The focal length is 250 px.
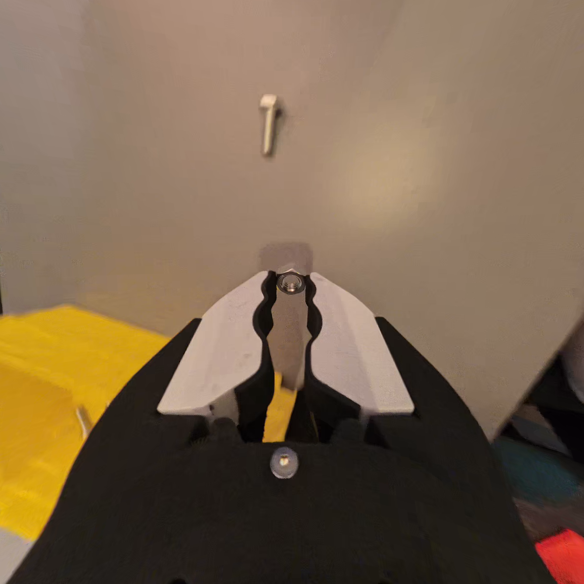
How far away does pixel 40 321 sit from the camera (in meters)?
0.240

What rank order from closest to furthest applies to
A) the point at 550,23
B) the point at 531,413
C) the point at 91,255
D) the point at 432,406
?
the point at 432,406
the point at 550,23
the point at 91,255
the point at 531,413

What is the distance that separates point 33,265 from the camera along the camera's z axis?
11.09 inches

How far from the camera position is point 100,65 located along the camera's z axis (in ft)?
0.698

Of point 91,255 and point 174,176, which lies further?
point 91,255

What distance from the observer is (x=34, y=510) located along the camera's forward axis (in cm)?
25.9

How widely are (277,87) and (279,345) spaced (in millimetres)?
227

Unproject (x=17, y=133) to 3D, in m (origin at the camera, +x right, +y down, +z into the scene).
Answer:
(-0.271, -0.157, 0.242)

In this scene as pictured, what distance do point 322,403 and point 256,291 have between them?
5.6 cm

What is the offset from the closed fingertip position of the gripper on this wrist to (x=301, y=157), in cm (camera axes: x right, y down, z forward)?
(0.8, -10.4, 6.2)

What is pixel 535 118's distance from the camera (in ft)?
0.568

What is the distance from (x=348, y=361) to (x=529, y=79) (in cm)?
24.0

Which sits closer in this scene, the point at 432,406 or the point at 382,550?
the point at 382,550

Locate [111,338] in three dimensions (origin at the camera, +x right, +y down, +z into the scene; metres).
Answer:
(-0.180, 0.046, 0.245)

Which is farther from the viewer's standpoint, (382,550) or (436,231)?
(436,231)

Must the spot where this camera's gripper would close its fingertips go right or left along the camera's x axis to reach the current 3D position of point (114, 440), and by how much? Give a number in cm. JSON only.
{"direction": "left", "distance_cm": 4.1}

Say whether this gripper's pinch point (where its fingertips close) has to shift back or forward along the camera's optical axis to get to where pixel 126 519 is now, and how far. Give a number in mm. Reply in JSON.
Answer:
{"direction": "back", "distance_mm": 101}

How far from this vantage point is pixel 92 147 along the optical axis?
0.233m

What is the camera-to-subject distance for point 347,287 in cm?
22.8

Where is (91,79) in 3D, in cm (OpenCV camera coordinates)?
(-17.7, -18.8, 21.7)

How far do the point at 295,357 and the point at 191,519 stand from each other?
0.711ft

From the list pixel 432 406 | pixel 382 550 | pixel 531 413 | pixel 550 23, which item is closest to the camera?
pixel 382 550

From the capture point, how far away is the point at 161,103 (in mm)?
213

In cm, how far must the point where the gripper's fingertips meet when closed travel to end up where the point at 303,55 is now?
17.6

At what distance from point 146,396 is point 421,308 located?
22.0 centimetres

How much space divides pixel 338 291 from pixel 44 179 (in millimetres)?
329

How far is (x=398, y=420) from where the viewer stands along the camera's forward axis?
0.061 metres
